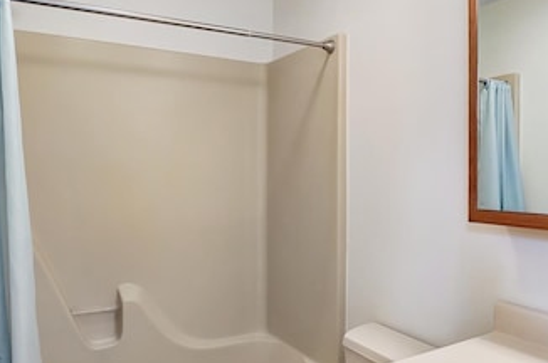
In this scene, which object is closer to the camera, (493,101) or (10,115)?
(493,101)

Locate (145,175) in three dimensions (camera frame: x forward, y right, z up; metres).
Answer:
(2.60, -0.63, 0.03)

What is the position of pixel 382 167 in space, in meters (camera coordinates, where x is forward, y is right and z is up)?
(1.89, 0.46, 0.06)

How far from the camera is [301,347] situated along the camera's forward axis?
7.94ft

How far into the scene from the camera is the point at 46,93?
7.98ft

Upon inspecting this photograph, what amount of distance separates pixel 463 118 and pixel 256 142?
1.54 metres

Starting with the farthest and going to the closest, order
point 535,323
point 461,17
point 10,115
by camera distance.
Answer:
point 10,115, point 461,17, point 535,323

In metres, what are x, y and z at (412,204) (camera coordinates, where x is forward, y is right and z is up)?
(1.72, 0.54, -0.09)

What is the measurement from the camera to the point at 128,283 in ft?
8.43

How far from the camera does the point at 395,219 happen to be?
71.3 inches

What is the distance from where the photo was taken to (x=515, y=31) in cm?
129

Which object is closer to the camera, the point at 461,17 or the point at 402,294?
the point at 461,17

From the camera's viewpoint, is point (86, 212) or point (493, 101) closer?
point (493, 101)

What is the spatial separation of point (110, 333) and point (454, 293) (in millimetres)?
1781

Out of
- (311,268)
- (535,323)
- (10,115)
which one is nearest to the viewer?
(535,323)

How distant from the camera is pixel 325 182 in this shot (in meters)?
2.23

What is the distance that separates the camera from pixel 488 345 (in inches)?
49.4

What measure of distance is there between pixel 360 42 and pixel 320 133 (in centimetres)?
48

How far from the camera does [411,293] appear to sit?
5.67 feet

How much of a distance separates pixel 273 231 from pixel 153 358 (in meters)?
0.88

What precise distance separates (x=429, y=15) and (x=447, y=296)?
3.32ft

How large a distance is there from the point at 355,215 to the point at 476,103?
829mm

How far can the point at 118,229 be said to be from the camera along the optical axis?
2554 millimetres
